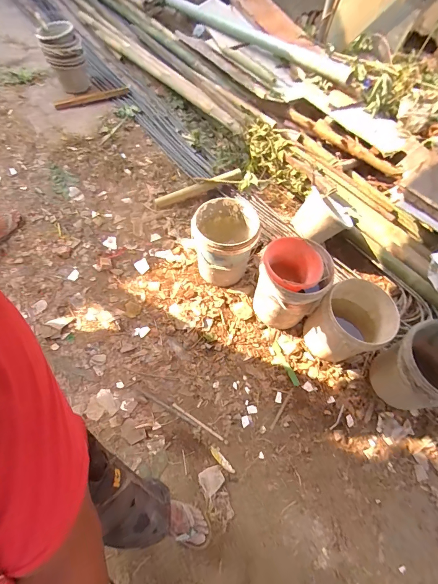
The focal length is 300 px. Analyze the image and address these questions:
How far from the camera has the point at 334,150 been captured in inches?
84.45

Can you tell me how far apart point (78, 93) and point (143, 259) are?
1623mm

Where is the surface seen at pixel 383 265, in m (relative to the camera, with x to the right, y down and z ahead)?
(0.873, -0.139, 1.606)

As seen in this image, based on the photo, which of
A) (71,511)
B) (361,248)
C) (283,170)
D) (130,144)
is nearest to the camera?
(71,511)

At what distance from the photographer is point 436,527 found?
3.732 feet

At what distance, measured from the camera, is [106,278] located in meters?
1.601

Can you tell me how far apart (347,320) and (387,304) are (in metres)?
0.180

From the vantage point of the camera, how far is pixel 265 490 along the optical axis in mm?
1164

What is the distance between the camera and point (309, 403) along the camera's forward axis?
52.58 inches

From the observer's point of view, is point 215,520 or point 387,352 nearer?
point 215,520

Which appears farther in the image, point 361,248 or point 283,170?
point 283,170

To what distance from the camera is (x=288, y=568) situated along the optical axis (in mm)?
1036

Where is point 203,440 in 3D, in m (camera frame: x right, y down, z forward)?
(-0.065, 0.613, 1.249)

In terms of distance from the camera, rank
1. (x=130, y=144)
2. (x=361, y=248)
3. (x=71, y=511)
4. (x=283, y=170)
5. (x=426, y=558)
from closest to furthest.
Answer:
(x=71, y=511)
(x=426, y=558)
(x=361, y=248)
(x=283, y=170)
(x=130, y=144)

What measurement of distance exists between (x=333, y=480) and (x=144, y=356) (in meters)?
0.933

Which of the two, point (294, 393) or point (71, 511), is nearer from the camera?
point (71, 511)

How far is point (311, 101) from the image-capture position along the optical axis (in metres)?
2.219

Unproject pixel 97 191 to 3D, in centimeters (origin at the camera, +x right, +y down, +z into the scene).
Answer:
(-75.1, -62.1, 187.7)

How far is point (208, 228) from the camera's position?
1616mm

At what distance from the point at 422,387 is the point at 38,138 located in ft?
8.248

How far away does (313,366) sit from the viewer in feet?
4.645

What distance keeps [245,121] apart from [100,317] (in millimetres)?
1565

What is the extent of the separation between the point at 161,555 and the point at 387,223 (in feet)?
6.128
